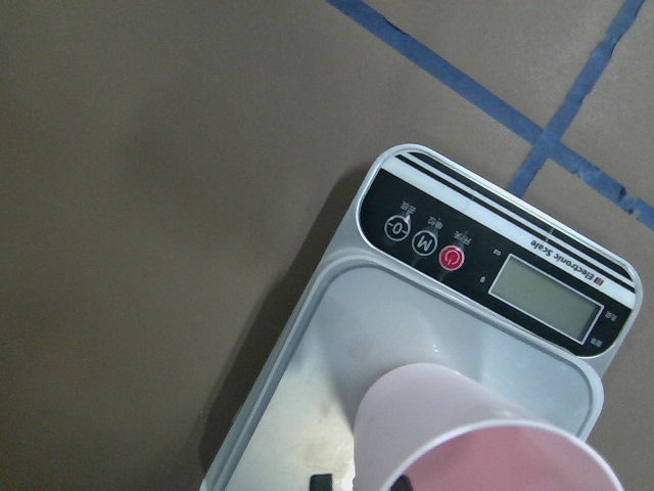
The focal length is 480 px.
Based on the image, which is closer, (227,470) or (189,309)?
(227,470)

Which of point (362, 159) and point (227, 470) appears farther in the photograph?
point (362, 159)

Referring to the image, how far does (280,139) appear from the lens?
0.227 m

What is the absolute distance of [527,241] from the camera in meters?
0.218

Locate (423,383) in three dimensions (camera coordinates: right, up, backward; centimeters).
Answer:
(3.8, -5.3, -18.7)

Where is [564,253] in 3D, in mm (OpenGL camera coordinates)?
(110, -2, -220)

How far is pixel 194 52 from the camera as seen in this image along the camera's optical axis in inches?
8.69

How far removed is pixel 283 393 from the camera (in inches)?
8.08

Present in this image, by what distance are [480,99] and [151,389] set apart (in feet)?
0.703

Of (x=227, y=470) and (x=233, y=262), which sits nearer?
(x=227, y=470)

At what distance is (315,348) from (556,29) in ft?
0.629

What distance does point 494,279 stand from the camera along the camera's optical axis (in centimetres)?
21.7

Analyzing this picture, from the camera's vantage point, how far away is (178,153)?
0.224 m

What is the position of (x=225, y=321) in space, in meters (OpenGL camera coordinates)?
(-0.050, -0.036, -0.233)

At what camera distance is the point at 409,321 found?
20.8cm

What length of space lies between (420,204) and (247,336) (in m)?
0.105

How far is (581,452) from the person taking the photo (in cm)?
17.1

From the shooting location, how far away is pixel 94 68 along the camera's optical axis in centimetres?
21.8

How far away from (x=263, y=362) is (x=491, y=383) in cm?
10.8

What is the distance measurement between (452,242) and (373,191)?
4.2 cm
